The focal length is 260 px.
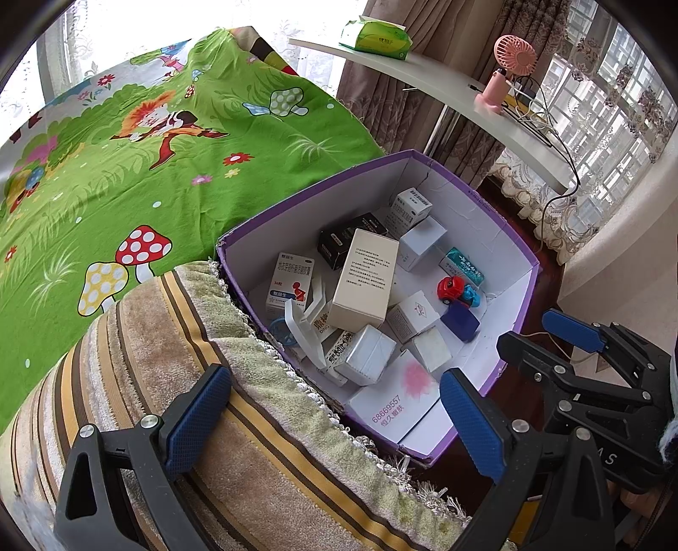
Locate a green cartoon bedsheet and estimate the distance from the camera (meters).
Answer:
[126, 161], 0.244 meters

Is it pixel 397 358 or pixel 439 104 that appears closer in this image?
pixel 397 358

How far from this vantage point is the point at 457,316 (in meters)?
0.319

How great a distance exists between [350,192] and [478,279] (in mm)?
221

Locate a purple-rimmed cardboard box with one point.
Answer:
[504, 216]

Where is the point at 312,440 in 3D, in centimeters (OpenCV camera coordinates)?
(-0.9, 6.1, 9.6)

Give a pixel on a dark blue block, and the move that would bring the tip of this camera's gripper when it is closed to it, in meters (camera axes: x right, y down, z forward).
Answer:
(459, 321), offset (0.166, 0.003, 0.186)

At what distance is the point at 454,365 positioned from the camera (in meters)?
0.296

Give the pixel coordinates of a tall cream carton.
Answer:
(364, 279)

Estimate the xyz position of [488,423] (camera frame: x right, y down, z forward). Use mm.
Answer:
(49, 42, 66)

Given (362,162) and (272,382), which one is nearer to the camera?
(272,382)

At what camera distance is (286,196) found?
238mm

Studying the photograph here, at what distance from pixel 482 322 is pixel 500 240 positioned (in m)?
0.119

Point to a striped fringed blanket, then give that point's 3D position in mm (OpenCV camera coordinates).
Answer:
[237,424], at (-37, 50, 87)

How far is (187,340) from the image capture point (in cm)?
11.0

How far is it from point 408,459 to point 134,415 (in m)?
0.145

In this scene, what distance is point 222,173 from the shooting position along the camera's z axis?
0.244 meters

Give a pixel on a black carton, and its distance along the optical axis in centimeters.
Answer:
(339, 241), 31.0 centimeters

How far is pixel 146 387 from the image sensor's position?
0.083 metres

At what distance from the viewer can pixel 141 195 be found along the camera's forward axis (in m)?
0.217

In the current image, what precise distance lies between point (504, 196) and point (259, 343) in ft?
5.433

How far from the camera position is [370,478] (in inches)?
3.58
